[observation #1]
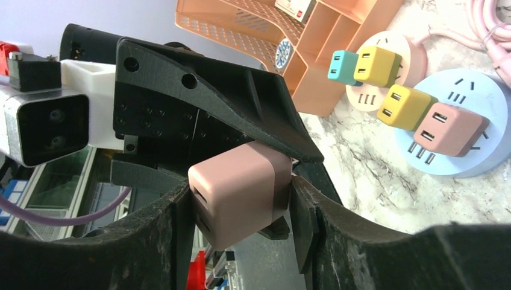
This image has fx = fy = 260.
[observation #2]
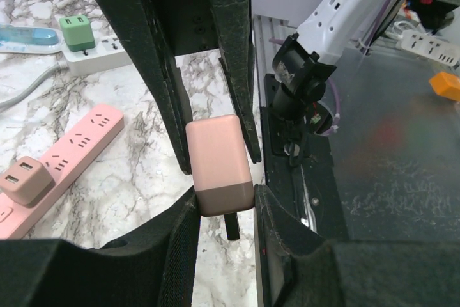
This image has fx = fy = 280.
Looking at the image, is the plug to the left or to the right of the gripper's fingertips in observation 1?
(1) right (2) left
1
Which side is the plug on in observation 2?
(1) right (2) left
2
